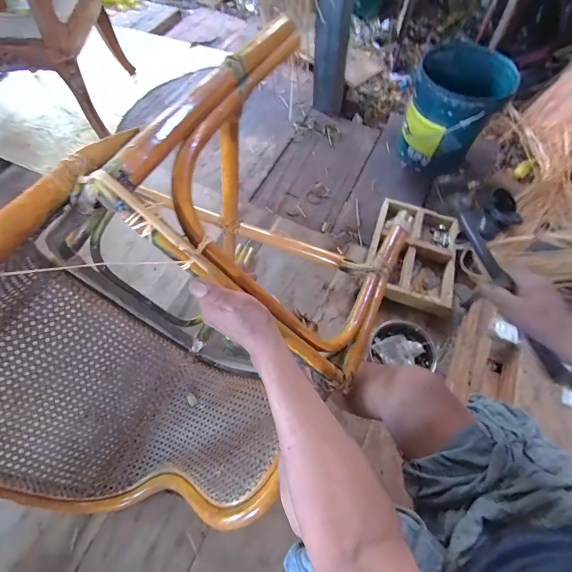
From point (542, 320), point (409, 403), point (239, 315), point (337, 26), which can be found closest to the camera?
point (239, 315)

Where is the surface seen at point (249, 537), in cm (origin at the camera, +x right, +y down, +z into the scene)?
(-8.0, 55.2, 73.4)

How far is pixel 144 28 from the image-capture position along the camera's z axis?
1.645 meters

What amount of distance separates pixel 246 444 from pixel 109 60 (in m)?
1.501

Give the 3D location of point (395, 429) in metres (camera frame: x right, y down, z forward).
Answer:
(0.183, 0.240, 0.562)

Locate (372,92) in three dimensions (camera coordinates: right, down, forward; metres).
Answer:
(0.450, -1.010, 1.749)

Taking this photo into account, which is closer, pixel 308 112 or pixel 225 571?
pixel 225 571

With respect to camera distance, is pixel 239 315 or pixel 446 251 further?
pixel 446 251

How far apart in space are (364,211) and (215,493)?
3.091 ft

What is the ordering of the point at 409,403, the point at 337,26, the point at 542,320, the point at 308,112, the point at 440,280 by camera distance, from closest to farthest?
the point at 542,320 → the point at 409,403 → the point at 440,280 → the point at 337,26 → the point at 308,112

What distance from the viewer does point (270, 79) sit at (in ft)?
4.589

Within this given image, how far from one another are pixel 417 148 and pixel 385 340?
2.457ft

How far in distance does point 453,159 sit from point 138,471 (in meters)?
1.360

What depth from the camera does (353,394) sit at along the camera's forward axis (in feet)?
2.113

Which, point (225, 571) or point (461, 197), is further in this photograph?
point (461, 197)

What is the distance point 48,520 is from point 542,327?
1020 mm

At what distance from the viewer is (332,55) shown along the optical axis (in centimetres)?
123.7

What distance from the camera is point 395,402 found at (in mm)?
560

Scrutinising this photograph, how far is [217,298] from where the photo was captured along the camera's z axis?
346mm

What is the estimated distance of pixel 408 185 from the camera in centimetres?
131.1

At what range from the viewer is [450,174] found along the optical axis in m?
1.240

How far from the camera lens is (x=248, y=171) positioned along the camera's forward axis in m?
1.267

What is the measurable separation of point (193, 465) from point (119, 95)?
1.429m
